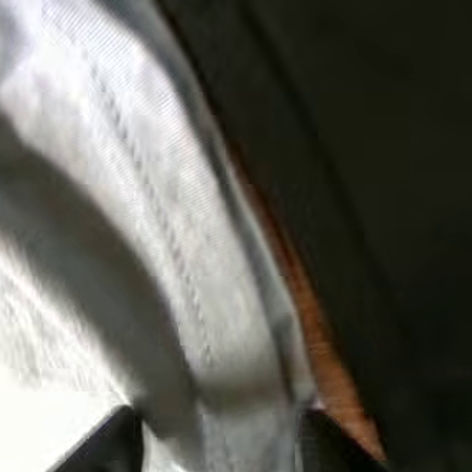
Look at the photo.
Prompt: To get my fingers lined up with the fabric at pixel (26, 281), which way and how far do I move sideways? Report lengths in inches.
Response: left 1.7 in

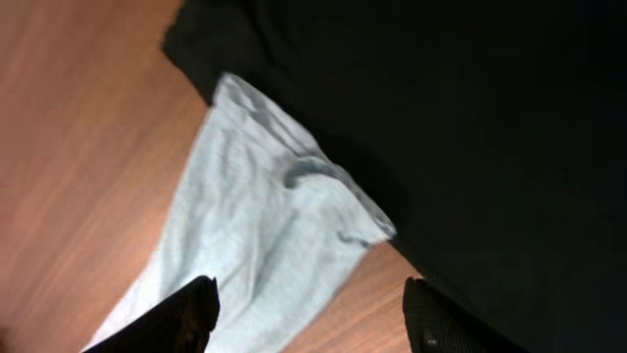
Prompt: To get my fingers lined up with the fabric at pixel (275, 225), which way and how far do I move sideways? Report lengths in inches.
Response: left 1.3 in

